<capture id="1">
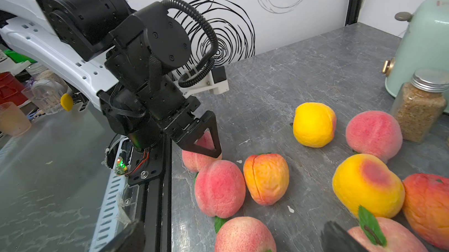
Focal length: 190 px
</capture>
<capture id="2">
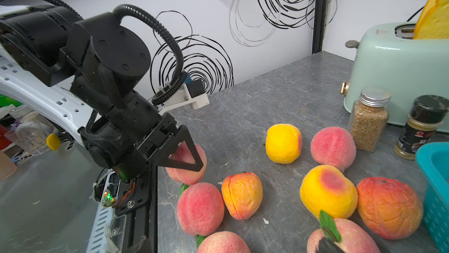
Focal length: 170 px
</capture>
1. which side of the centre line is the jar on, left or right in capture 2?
right
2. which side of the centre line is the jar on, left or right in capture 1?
right
